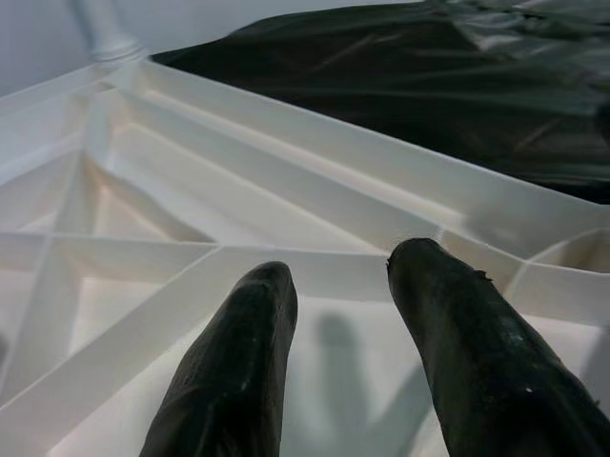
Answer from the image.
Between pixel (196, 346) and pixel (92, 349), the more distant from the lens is pixel (92, 349).
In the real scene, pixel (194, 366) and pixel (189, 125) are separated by 242 mm, point to point.
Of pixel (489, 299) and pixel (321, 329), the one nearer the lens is pixel (489, 299).
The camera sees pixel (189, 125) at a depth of 275 mm.
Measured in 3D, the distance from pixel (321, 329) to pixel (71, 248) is 126 mm.
